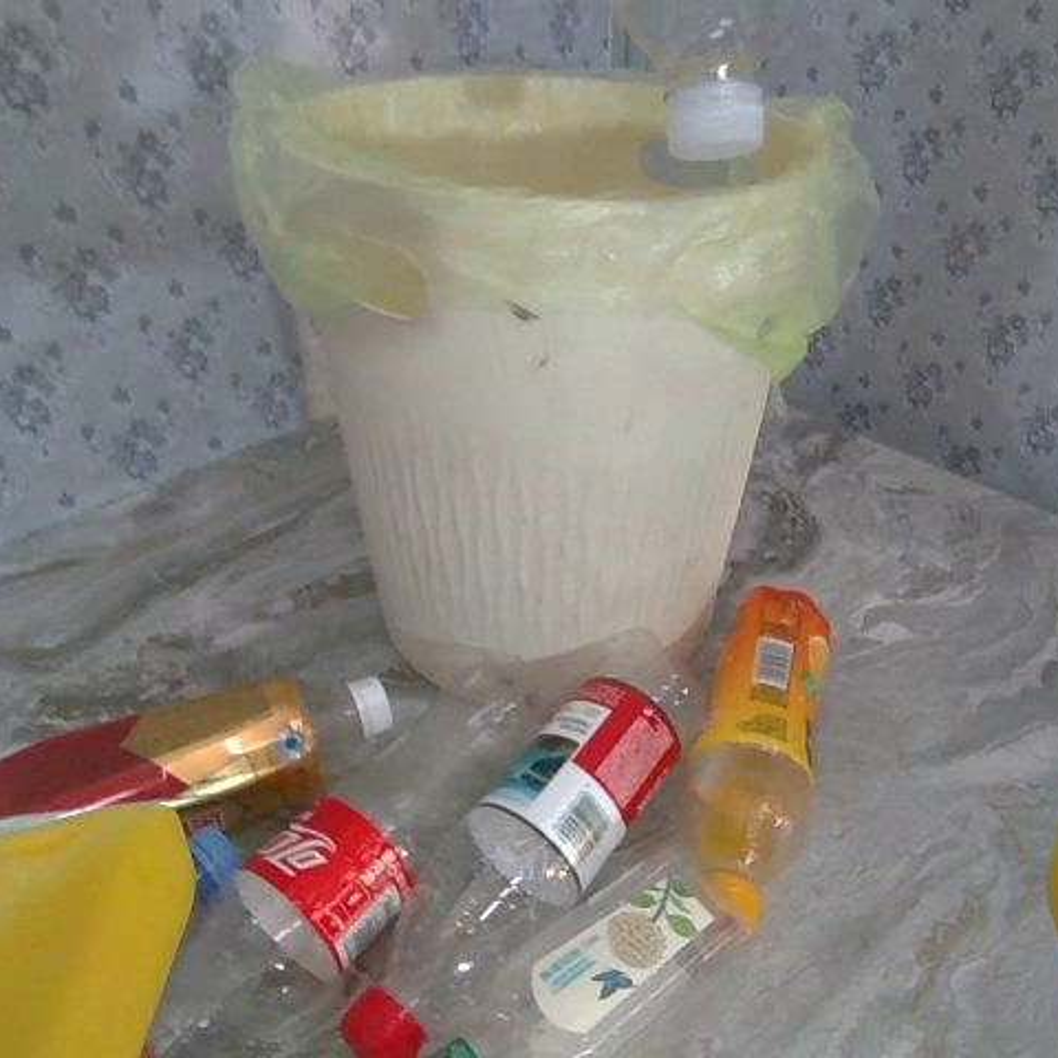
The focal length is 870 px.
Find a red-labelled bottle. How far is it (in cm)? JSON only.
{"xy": [578, 783], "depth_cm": 38.8}
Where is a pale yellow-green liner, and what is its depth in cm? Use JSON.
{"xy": [552, 243], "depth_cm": 31.8}
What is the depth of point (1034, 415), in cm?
75.9
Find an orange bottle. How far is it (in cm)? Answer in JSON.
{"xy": [757, 728], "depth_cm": 42.4}
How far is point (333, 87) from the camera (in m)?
0.453
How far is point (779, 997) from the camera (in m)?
0.380
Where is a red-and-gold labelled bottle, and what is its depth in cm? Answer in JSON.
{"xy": [155, 761], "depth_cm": 38.7}
